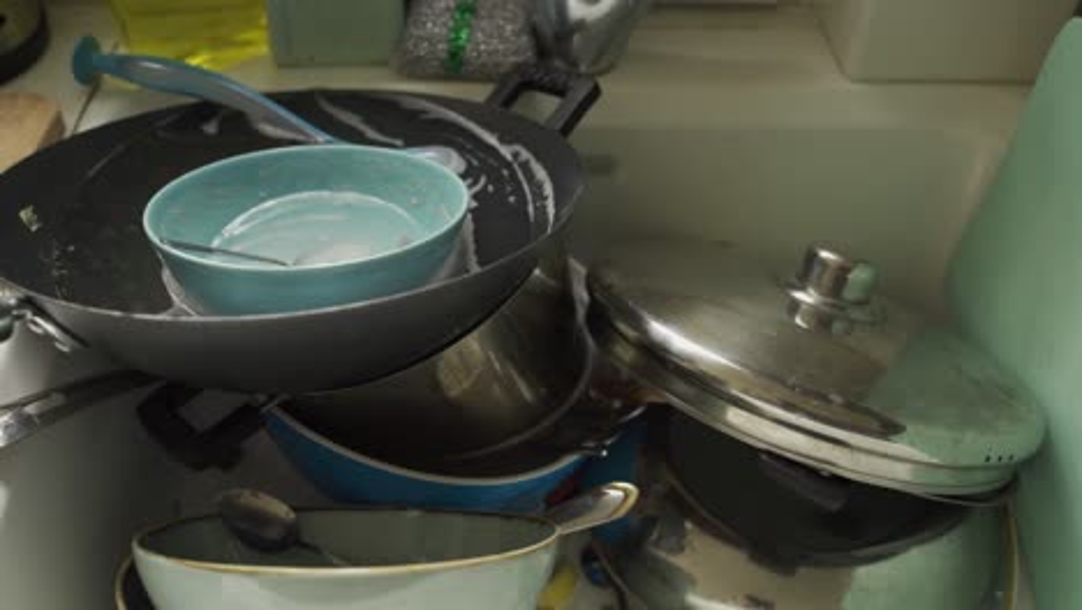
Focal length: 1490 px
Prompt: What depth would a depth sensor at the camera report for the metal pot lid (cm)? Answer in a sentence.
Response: In camera coordinates, the metal pot lid has a depth of 67.5 centimetres.

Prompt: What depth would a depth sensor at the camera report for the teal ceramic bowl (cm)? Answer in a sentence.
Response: In camera coordinates, the teal ceramic bowl has a depth of 70.3 centimetres.

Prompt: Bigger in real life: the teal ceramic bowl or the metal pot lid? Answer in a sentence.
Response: Looking at the teal ceramic bowl and the metal pot lid, the one that is larger in reality is the metal pot lid.

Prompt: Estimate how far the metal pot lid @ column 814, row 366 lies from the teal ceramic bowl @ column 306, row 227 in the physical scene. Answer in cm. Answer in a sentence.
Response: The estimated distance from the metal pot lid @ column 814, row 366 to the teal ceramic bowl @ column 306, row 227 is 24.5 centimetres.

